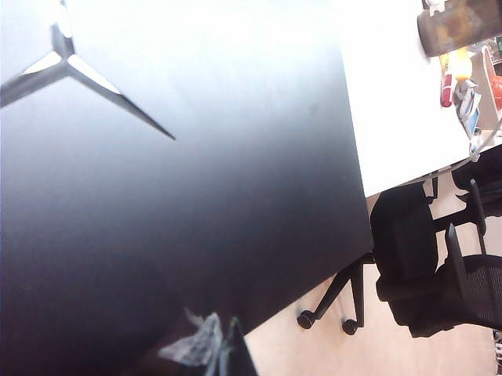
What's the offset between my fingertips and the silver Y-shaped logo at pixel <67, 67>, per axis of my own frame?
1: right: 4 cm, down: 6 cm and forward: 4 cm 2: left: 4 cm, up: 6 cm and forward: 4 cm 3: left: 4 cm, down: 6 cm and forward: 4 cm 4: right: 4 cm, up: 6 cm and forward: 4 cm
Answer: 2: left: 4 cm, up: 6 cm and forward: 4 cm
